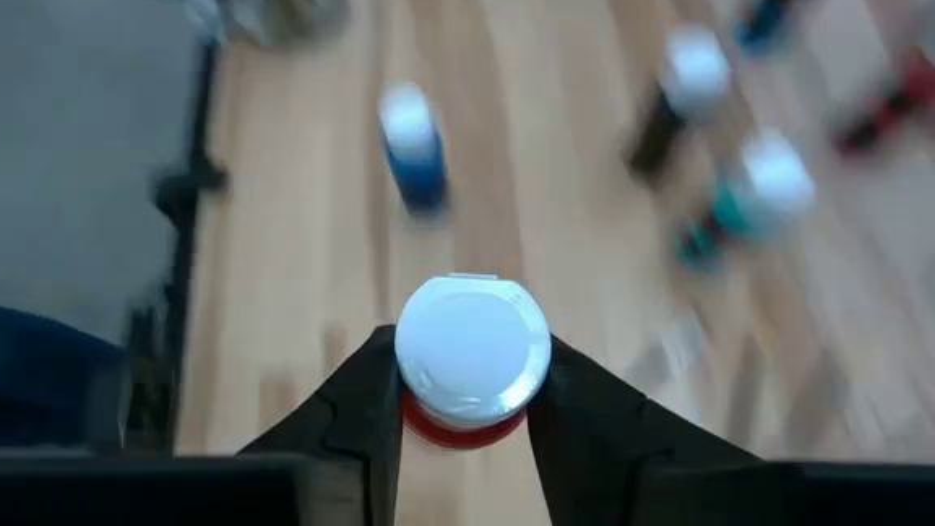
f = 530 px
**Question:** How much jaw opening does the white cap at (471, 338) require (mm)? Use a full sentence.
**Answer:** The physical width of the white cap at (471, 338) comes out to 26 mm.

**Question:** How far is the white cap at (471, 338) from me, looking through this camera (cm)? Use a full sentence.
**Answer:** The distance from the camera to the white cap at (471, 338) is 9.2 cm.

